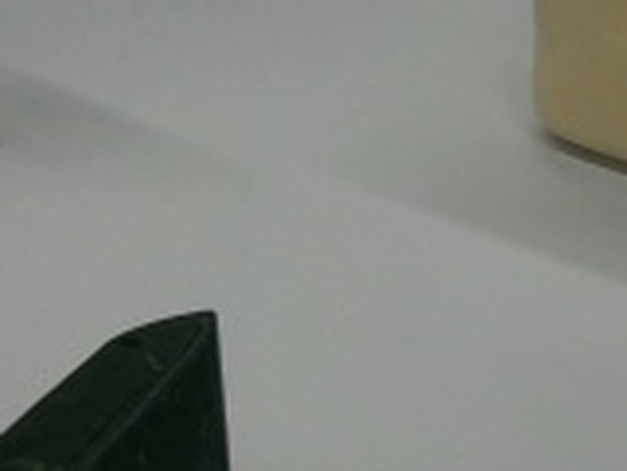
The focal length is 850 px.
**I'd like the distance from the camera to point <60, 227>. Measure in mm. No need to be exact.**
Maybe 292 mm.

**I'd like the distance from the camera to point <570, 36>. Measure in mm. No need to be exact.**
Maybe 258 mm.

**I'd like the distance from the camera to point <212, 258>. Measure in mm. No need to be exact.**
Maybe 268 mm.

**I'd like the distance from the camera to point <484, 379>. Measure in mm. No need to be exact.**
Maybe 213 mm.

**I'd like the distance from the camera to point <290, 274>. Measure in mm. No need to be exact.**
Maybe 257 mm.

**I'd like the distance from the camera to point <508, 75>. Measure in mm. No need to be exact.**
Maybe 337 mm.

